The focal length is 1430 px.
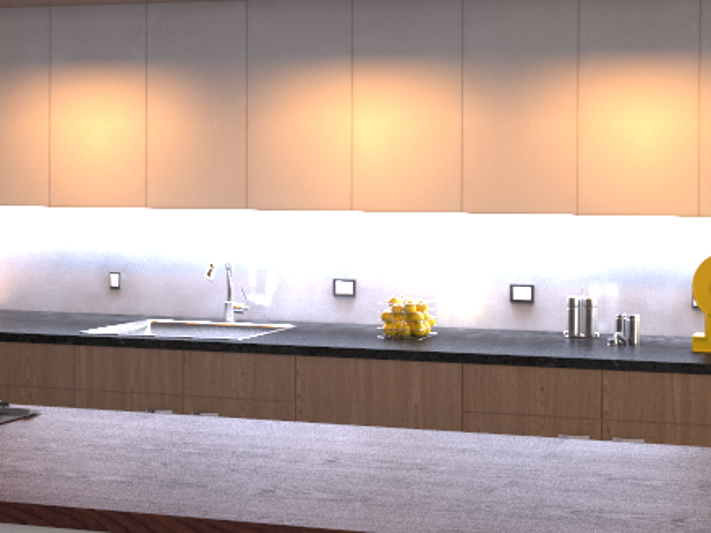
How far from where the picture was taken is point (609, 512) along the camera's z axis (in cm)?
316

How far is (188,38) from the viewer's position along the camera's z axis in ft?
20.6

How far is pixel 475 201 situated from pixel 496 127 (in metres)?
0.32

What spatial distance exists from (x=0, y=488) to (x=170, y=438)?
69 centimetres

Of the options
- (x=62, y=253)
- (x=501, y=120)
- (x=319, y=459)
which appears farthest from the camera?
(x=62, y=253)

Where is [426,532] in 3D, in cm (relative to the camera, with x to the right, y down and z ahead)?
(15, 55, 302)

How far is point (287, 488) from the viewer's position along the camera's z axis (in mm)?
3459

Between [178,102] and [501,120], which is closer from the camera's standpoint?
[501,120]

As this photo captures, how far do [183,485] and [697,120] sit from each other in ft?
9.18

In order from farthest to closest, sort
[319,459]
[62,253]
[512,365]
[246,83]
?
[62,253] > [246,83] > [512,365] > [319,459]

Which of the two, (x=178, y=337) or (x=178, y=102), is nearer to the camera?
(x=178, y=337)

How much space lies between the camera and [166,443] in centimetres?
405

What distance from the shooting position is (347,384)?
5482 mm

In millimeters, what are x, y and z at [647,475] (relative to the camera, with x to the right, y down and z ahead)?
(723, 519, 3533)

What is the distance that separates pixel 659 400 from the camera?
5012mm

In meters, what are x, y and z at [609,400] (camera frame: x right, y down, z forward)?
(0.91, 0.48, 5.09)

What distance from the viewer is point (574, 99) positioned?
18.4 ft

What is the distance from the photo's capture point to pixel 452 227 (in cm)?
610

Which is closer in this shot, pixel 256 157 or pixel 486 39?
pixel 486 39

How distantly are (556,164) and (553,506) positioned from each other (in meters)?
2.64

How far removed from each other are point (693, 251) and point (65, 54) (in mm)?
2910

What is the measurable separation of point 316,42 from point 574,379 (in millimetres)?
1881

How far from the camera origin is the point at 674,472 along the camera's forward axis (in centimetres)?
356
